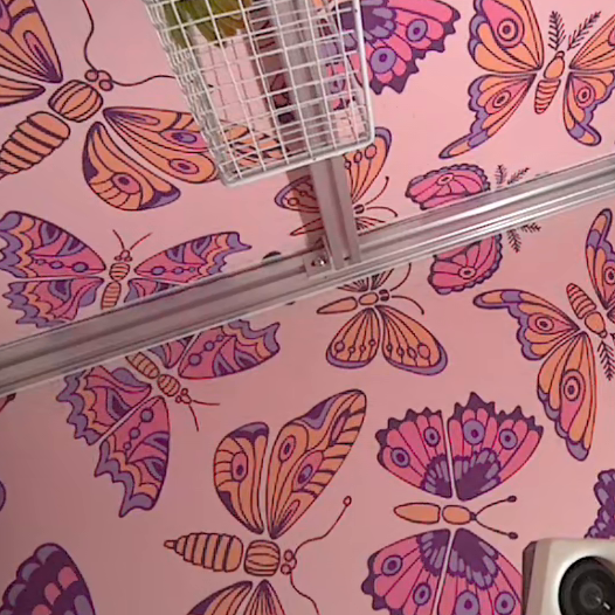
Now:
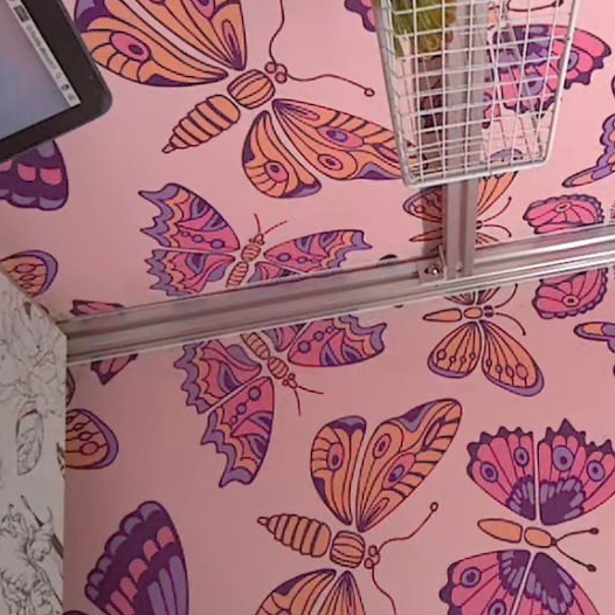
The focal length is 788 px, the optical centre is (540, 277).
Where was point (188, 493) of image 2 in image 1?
[87, 529]
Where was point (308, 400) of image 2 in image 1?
[204, 413]
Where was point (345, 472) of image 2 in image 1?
[252, 481]
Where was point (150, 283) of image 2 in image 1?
[15, 318]
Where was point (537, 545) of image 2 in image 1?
[456, 522]
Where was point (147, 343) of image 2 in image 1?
[24, 380]
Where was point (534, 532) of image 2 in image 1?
[452, 509]
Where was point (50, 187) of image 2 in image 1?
out of view
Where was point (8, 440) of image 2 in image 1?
out of view
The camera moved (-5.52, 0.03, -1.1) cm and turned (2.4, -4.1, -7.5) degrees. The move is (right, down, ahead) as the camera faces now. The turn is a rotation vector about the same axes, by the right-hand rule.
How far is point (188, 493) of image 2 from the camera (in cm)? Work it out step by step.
Same point in image 1: (87, 529)
Lens distortion: small, but non-square pixels can throw off triangulation
Depth by eye ~ 76.7 cm
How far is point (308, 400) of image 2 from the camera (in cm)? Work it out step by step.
Same point in image 1: (204, 413)
Lens distortion: small, but non-square pixels can throw off triangulation
Depth by eye ~ 82.1 cm
